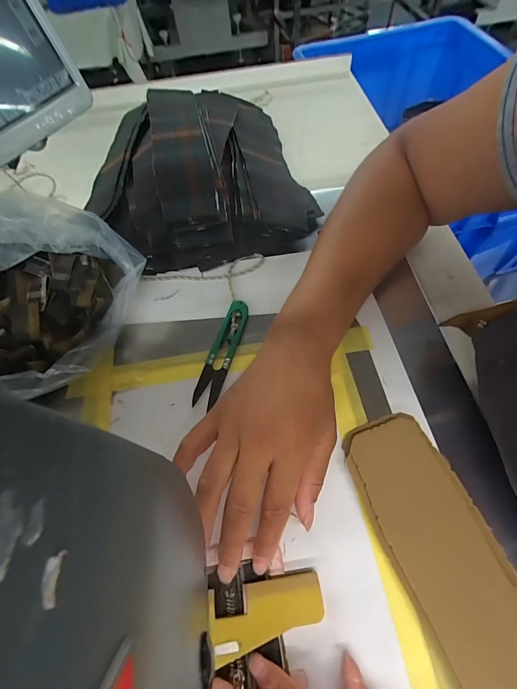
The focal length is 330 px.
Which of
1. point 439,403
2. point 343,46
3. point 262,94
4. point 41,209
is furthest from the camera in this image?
point 343,46

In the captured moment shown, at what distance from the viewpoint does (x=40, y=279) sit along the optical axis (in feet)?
0.965

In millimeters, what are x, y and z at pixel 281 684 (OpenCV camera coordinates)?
(12, 185, 182)

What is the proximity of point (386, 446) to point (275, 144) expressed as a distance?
1.316 feet

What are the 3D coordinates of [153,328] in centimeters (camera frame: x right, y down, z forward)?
(-10.2, -1.6, 32.5)

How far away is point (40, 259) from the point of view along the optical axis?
30.2 centimetres

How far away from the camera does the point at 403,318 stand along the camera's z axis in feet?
1.398

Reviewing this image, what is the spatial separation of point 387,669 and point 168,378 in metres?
0.246

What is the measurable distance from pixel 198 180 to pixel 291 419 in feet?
0.865

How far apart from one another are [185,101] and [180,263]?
0.252m

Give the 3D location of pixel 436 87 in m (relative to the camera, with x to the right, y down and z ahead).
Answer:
(0.426, -0.616, 0.801)

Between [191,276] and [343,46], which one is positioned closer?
[191,276]

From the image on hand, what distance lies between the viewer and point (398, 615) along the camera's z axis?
0.210 metres

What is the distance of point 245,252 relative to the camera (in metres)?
0.349

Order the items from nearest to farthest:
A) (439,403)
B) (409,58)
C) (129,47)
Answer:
(439,403), (409,58), (129,47)

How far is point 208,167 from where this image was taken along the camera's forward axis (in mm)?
350

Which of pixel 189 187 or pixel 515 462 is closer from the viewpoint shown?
pixel 515 462

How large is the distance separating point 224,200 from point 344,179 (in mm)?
189

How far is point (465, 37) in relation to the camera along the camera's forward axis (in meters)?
0.696

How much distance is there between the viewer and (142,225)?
1.139 feet

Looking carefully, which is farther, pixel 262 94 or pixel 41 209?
pixel 262 94

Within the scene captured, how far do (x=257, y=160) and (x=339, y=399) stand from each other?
0.291 metres

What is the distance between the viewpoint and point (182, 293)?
0.341m
